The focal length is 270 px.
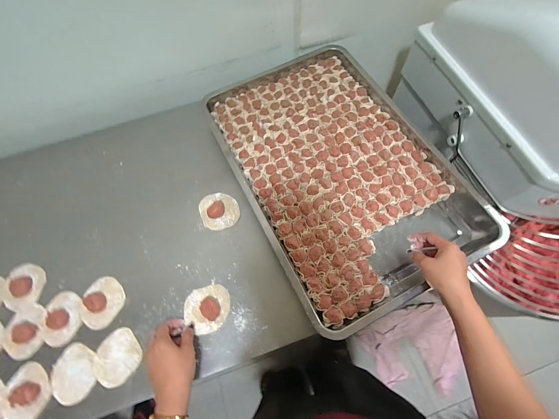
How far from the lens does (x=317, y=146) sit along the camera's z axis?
1.926 ft

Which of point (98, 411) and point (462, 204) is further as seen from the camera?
point (462, 204)

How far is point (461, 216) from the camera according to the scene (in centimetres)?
53.6

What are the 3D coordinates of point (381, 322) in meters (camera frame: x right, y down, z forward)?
(0.446, 0.494, 1.176)

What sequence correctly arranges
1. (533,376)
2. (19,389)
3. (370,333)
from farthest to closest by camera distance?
(533,376) > (370,333) > (19,389)

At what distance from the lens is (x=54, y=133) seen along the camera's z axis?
2.260 ft

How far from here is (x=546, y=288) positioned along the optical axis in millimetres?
616

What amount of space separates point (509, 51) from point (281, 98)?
446 mm

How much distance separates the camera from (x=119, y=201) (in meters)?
0.591

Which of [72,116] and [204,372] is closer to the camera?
[204,372]

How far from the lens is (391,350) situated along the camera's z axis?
113.2 centimetres

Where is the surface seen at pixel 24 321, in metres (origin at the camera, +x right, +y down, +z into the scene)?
(-0.472, 0.207, 0.498)

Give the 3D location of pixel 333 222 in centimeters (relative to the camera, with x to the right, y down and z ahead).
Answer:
(10.4, 2.6, 52.2)

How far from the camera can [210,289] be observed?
0.509 metres

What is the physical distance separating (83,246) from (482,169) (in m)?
0.876

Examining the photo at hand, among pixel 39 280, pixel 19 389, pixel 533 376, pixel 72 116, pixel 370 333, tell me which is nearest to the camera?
pixel 19 389

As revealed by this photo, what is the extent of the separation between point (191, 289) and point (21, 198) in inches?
17.29

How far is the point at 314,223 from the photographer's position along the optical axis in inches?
20.35

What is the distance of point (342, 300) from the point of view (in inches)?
17.90

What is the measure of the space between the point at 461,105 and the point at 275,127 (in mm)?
421

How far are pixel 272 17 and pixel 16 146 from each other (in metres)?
0.675

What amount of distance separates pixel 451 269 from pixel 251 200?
1.137 feet

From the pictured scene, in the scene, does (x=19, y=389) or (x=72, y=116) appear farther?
(x=72, y=116)
